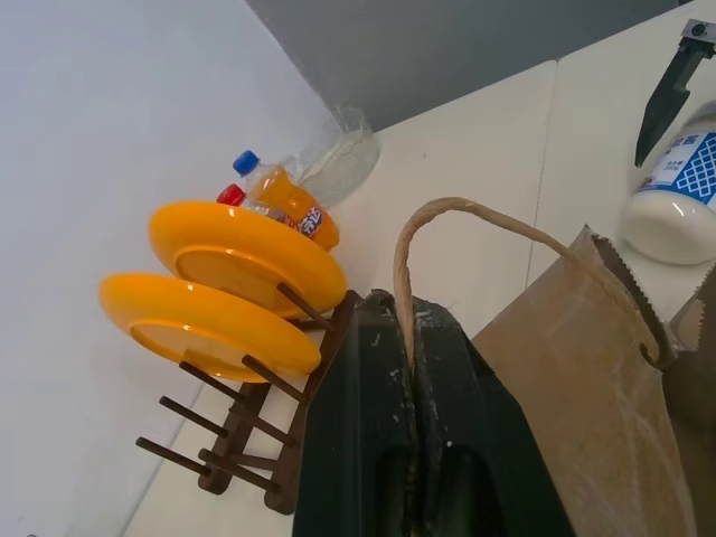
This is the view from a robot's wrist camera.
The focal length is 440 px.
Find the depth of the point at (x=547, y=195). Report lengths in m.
Approximately 0.387 m.
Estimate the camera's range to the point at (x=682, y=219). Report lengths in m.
0.258 m.
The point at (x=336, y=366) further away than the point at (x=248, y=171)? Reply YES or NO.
NO
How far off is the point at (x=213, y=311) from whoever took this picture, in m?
That's 0.311 m.
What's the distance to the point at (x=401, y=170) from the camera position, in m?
About 0.576 m.
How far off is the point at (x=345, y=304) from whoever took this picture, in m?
0.435 m.
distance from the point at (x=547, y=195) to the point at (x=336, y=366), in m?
About 0.369 m.
